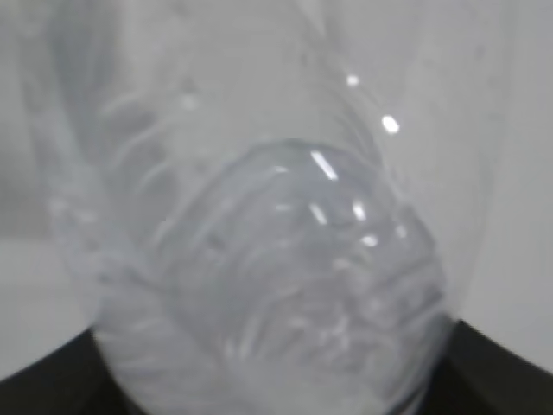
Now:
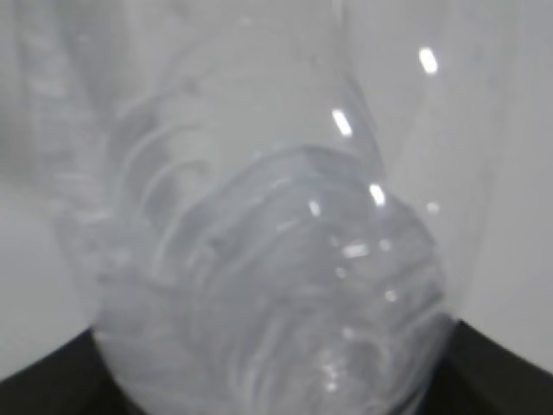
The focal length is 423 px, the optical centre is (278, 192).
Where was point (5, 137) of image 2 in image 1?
[16, 207]
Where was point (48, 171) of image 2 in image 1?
[64, 227]
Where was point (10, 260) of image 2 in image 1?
[48, 318]
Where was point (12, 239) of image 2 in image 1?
[45, 299]
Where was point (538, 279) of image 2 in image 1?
out of view
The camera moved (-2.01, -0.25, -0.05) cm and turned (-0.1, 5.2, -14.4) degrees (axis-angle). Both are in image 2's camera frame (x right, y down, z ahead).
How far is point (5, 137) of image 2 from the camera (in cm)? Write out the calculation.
In image 1: (16, 207)
Lens distortion: small
Corrected for the turn = (16, 207) rotated by (0.1, -5.2, 14.4) degrees = (-35, 132)
Shift in x = -35 - 5 = -40 px
Pixels from centre = -35 - 278 = -313 px
Depth = (focal length · move right - pixels from centre · move ahead) / shift = (423 · (-2.01) - (-313) · (-0.05)) / (-40) = (-850.23 - 15.65) / (-40) = -865.88 / (-40) = 21.6 cm
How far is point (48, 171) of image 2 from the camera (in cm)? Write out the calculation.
In image 1: (64, 227)
Lens distortion: small
Corrected for the turn = (64, 227) rotated by (0.1, -5.2, 14.4) degrees = (12, 166)
Shift in x = 12 - 48 = -36 px
Pixels from centre = 12 - 278 = -266 px
Depth = (focal length · move right - pixels from centre · move ahead) / shift = (423 · (-2.01) - (-266) · (-0.05)) / (-36) = (-850.23 - 13.3) / (-36) = -863.53 / (-36) = 24.0 cm
